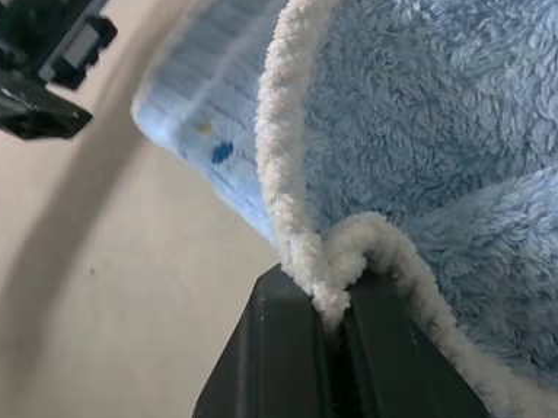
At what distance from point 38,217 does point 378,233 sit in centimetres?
30.1

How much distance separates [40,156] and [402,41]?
314mm

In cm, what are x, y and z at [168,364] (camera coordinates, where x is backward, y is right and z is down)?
(-22.9, -4.5, 6.3)

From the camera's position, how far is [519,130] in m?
0.105

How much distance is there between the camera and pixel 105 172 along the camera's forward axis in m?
0.308

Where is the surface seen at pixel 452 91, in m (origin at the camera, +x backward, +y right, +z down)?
(-0.109, 0.032, -0.022)

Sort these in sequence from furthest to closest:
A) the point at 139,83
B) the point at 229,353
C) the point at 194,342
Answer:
the point at 139,83 → the point at 194,342 → the point at 229,353

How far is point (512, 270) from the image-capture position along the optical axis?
9.6 cm

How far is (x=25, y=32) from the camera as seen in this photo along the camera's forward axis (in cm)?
23.5

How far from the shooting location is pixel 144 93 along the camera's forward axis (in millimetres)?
292

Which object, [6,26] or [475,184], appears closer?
[475,184]

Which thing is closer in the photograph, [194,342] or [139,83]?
[194,342]

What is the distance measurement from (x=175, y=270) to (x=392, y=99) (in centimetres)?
16.1

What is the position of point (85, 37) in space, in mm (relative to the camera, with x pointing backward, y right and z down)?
(-249, -85, -76)

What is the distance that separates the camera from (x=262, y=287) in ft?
0.248

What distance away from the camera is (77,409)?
255 millimetres

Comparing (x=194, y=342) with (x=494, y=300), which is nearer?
(x=494, y=300)

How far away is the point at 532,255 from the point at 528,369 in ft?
0.060

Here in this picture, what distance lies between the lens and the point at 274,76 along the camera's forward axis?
0.093m

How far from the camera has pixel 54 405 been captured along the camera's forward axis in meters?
0.267

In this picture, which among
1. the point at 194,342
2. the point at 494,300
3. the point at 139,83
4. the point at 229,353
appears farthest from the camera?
the point at 139,83

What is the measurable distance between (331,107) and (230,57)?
0.168 m
